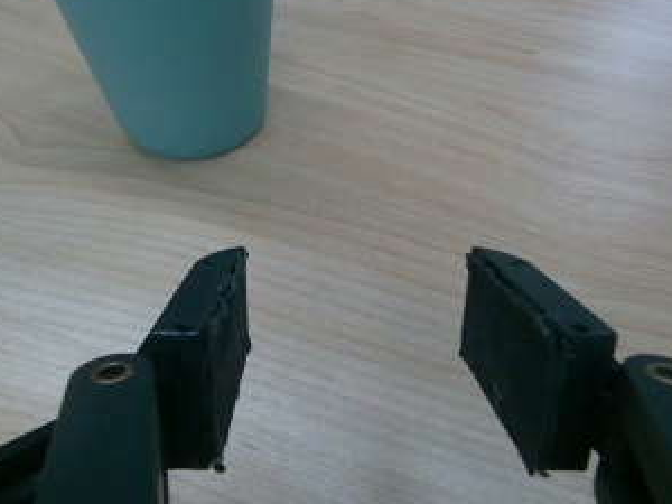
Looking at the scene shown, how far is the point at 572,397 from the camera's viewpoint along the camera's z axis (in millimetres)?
73

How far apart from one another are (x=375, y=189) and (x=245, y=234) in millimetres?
59

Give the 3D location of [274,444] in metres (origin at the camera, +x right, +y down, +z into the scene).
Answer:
(-0.019, 0.058, 0.147)

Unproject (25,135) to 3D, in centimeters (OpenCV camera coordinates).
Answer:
(-14.2, -5.3, 21.6)

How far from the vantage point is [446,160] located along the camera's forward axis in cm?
22.2

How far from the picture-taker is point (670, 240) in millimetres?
203

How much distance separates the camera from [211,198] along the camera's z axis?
7.90 inches

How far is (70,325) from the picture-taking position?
16.4 centimetres

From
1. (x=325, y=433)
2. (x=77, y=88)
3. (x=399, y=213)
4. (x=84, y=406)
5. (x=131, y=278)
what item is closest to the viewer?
(x=84, y=406)

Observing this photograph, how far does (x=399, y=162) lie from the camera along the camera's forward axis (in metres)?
0.219

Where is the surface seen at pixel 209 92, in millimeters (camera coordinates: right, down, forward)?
(-49, -61, 185)

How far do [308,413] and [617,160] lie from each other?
183 millimetres

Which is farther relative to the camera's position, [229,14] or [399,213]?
[399,213]

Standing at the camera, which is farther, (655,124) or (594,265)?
(655,124)

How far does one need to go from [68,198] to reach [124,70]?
6.0 cm

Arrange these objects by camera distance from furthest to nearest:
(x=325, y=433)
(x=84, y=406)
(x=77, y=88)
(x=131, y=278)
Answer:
(x=77, y=88) → (x=131, y=278) → (x=325, y=433) → (x=84, y=406)

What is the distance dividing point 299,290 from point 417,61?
0.157 meters

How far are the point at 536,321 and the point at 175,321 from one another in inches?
2.19

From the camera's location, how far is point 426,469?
0.146 m

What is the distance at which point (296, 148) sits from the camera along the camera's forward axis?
0.724 feet

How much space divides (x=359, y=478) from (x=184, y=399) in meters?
0.088

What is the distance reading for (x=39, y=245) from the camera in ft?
0.597

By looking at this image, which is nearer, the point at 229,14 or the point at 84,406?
the point at 84,406
